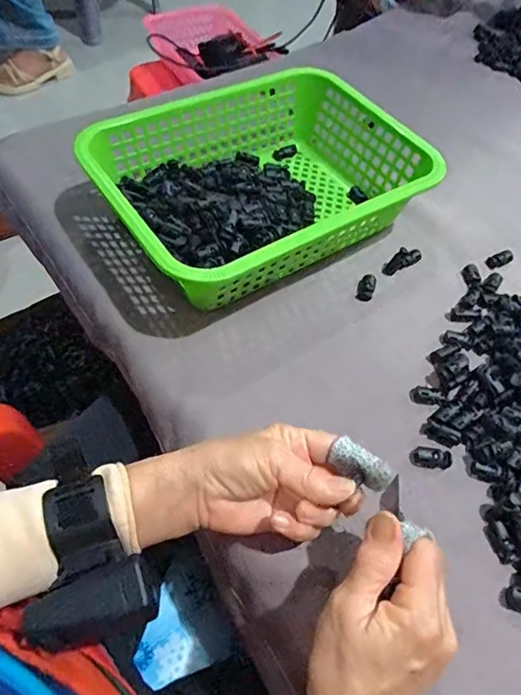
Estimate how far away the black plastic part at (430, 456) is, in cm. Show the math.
Opposite edges: (409, 455), (452, 461)
Actual size ~ 3.3 cm
Size in pixels = sqrt((452 - 409)**2 + (461 - 455)**2) = 43 px
Focal length ~ 500 px
Depth = focal length * actual size / size in pixels = 500 * 3.3 / 43 = 38.4 cm
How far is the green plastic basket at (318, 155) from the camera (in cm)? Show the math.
Opposite edges: (75, 141), (446, 171)
Actual size ~ 36.5 cm
Size in pixels = sqrt((446 - 75)**2 + (171 - 141)**2) = 372 px
Depth = focal length * actual size / size in pixels = 500 * 36.5 / 372 = 49.1 cm
